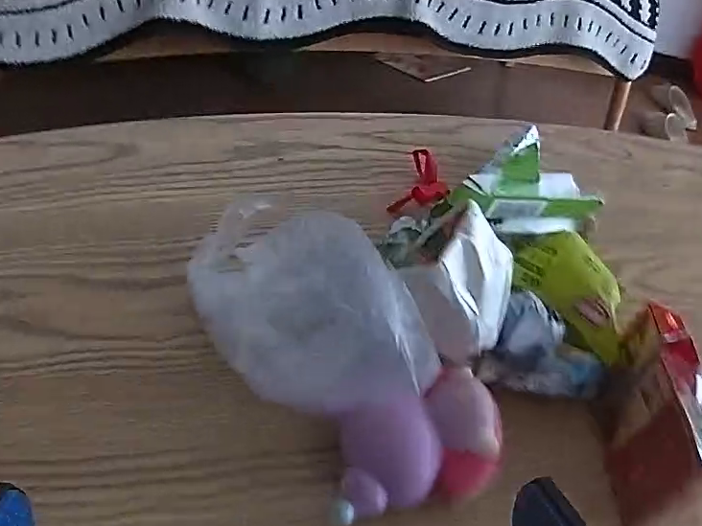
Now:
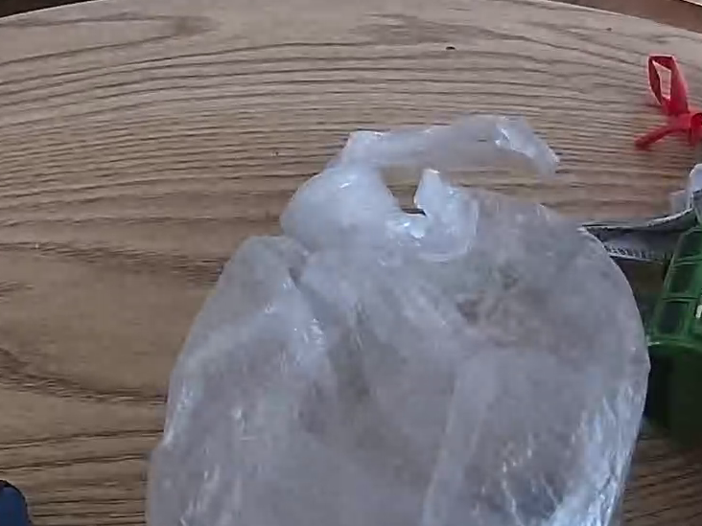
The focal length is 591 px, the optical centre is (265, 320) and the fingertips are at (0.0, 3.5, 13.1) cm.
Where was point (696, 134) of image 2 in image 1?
[447, 200]
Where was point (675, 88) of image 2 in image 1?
[428, 167]
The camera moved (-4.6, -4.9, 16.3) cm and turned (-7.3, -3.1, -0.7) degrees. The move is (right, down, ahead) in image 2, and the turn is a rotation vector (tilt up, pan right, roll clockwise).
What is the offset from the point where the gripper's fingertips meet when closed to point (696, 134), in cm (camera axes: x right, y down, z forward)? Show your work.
Same point in image 1: (447, 200)
Lens distortion: too large to triangulate
Estimated depth ≈ 17.8 cm
Right of the camera ≈ 16.9 cm
Down from the camera ≈ -7.3 cm
Offset = (right, down, depth) - fingertips = (16.9, -7.3, 17.8) - (0.0, 3.5, 13.1) = (16.9, -10.8, 4.7) cm
Would the fingertips close on that exact spot? no
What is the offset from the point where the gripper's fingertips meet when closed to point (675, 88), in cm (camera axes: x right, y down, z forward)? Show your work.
Same point in image 1: (428, 167)
Lens distortion: too large to triangulate
Estimated depth ≈ 19.3 cm
Right of the camera ≈ 17.5 cm
Down from the camera ≈ -9.9 cm
Offset = (right, down, depth) - fingertips = (17.5, -9.9, 19.3) - (0.0, 3.5, 13.1) = (17.5, -13.4, 6.2) cm
Would the fingertips close on that exact spot? no
